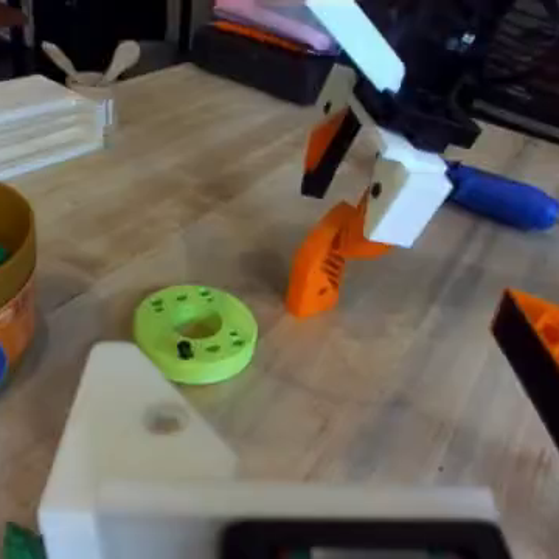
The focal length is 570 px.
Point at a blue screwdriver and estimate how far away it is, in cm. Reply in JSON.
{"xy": [496, 196], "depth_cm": 60.8}
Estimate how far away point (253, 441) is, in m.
0.35
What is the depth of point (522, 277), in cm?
54.4
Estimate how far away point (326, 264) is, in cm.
43.4
